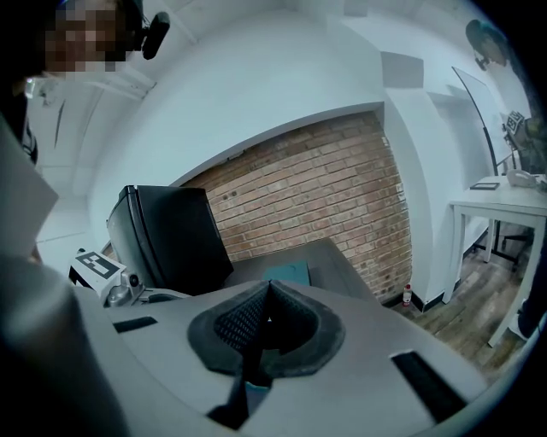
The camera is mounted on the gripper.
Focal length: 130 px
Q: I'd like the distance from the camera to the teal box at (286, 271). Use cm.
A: Its depth is about 38.5 cm.
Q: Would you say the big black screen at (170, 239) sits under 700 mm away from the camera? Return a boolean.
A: True
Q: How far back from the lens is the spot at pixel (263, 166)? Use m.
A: The spot at pixel (263, 166) sits about 0.759 m away.
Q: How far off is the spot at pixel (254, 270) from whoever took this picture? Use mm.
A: Roughly 617 mm.
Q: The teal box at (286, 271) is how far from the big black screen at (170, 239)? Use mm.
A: Close to 402 mm.
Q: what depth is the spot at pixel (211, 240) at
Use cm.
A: It's 55.7 cm away.
